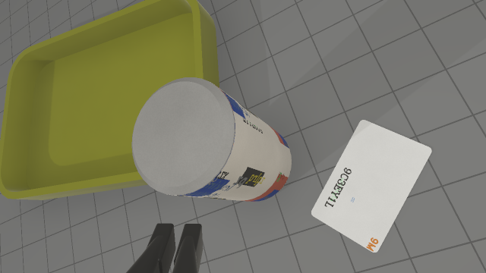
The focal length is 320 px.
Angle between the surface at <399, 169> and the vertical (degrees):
90
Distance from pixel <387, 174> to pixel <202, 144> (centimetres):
15.0
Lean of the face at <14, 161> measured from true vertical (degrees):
0
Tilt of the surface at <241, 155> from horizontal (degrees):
90
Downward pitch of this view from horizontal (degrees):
64
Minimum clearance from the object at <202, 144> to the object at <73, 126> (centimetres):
0.5
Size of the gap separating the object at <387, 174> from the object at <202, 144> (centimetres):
2.8
